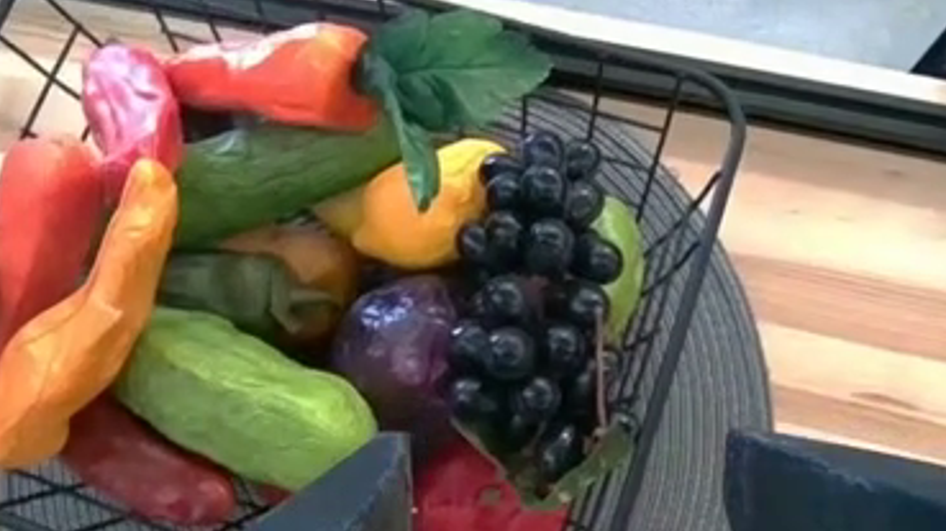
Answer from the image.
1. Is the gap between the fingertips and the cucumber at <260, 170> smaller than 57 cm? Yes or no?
yes
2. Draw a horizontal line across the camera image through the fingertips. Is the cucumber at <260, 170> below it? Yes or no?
no
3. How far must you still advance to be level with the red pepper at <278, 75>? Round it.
23 cm
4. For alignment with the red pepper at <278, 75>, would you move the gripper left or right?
left
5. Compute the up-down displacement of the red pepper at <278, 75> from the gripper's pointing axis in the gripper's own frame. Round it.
up by 3 cm
